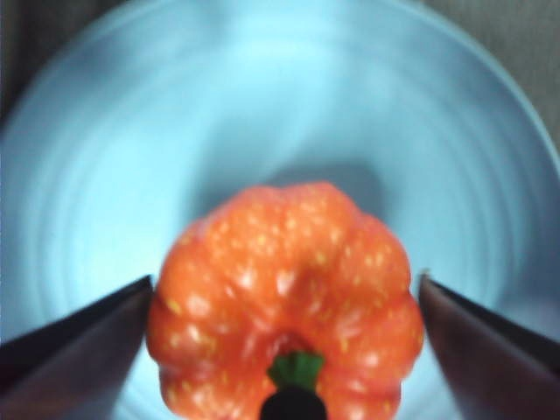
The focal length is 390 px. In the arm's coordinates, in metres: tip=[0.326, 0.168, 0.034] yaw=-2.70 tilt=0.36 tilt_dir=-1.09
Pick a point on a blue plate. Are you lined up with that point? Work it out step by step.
Blue plate: at (179, 104)
Spot straight below the gripper: (286, 285)
Offset right in the image ≈ -0.042 m
Offset up in the image ≈ 0.065 m
Image right, in the arm's axes = (cos(yaw), sin(yaw)) = (cos(-2.70), sin(-2.70)) = (-0.904, -0.427)
Image up, in the arm's axes = (-sin(yaw), cos(yaw)) = (0.427, -0.904)
Move = offset right × image right + offset up × image up = -0.042 × (-0.904, -0.427) + 0.065 × (0.427, -0.904) = (0.066, -0.041) m
Goal = tip + move = (0.326, 0.168) + (0.066, -0.041) = (0.392, 0.127) m
Length of the move = √(0.066² + (-0.041)²) = 0.078 m
Lined up (within 0.02 m)? 0.078 ≥ 0.02, so no
